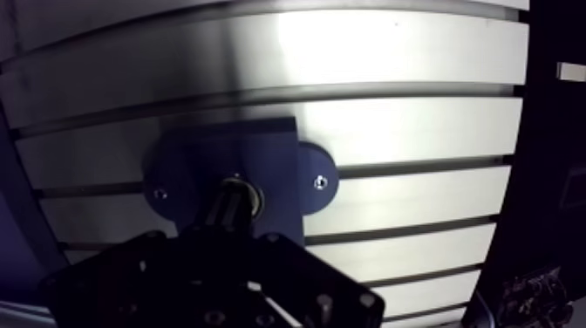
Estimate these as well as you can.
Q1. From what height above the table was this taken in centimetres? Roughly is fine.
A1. 18 cm

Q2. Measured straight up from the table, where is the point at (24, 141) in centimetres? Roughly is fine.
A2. 0 cm

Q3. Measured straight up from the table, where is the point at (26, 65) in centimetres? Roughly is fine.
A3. 0 cm

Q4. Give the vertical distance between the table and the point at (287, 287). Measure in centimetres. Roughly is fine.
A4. 9 cm

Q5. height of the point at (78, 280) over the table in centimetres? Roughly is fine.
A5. 11 cm

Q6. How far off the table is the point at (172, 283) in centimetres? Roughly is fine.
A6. 11 cm

